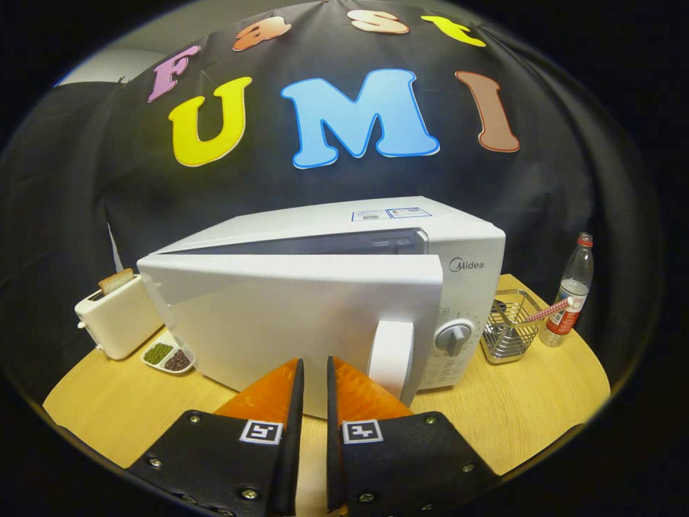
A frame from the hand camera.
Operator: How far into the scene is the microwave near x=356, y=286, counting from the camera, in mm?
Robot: 120
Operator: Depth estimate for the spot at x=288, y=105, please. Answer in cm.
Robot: 44.7
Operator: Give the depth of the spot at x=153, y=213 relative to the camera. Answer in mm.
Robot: 549
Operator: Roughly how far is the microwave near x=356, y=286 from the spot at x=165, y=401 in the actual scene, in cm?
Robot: 39.2
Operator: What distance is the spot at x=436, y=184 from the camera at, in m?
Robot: 0.485
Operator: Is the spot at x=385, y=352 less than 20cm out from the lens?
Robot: yes
